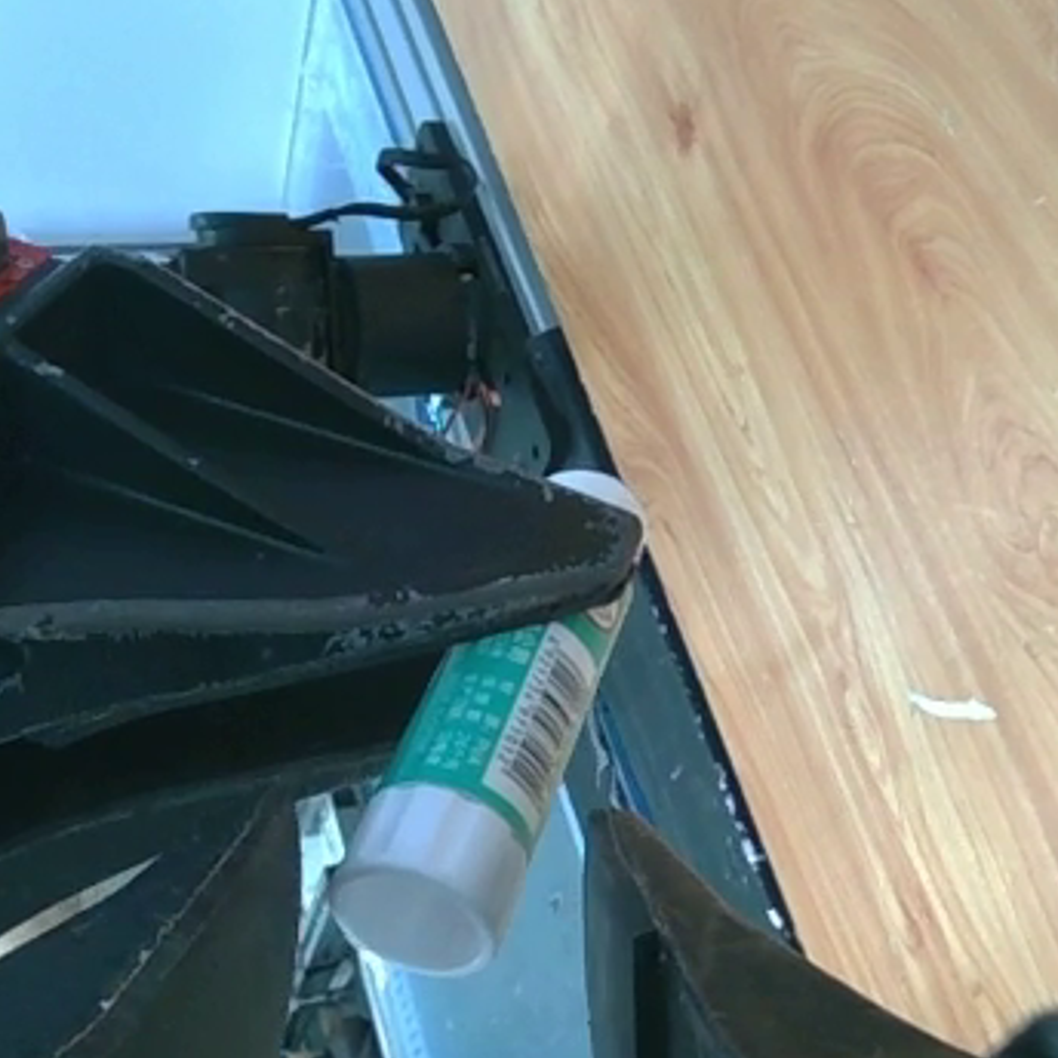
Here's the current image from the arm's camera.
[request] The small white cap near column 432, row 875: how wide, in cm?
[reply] 1.9 cm
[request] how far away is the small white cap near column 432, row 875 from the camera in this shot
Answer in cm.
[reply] 13.6 cm
